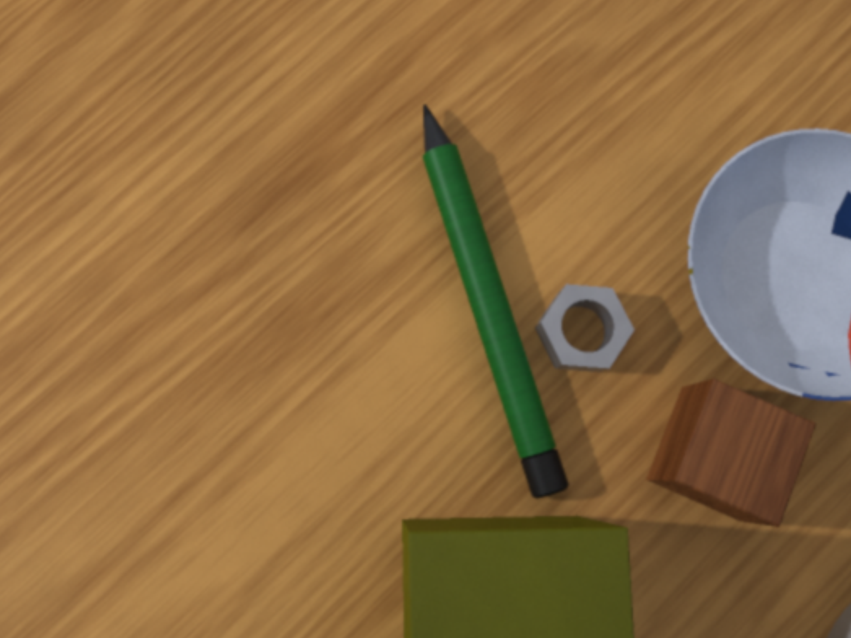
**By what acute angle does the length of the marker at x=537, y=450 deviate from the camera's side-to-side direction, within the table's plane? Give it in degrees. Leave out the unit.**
73

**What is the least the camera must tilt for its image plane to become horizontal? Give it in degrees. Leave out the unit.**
9

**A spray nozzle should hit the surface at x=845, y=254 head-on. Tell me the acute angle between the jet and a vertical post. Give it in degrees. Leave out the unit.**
0

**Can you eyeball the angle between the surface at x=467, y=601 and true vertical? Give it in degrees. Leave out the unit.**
90

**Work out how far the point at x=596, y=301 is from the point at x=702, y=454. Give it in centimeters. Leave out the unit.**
5.7

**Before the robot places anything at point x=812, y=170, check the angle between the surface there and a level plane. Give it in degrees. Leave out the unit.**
47

